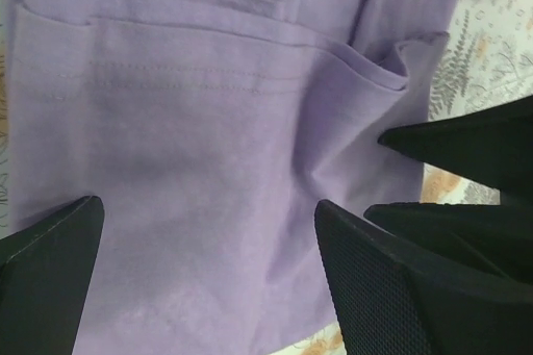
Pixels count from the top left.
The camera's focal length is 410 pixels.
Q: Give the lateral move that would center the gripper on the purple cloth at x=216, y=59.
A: 0.4 cm to the right.
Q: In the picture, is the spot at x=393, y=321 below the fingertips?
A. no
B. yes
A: B.
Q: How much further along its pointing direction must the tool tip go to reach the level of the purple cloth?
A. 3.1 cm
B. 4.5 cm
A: B.
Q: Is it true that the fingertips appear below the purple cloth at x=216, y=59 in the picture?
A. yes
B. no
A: A.
